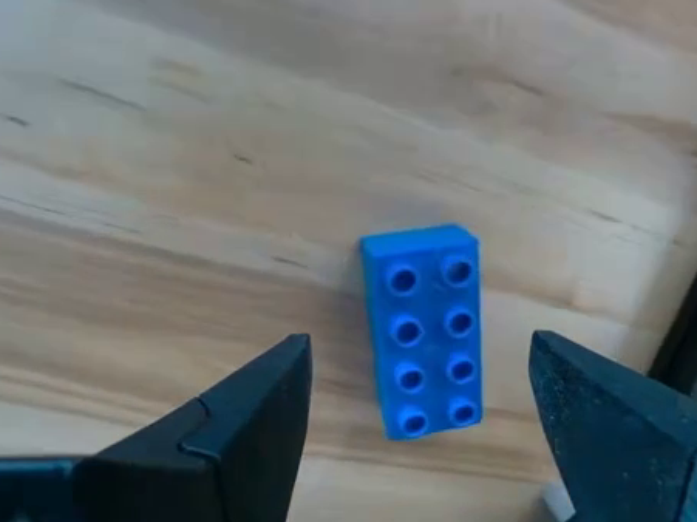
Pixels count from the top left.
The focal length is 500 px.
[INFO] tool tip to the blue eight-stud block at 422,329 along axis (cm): 4
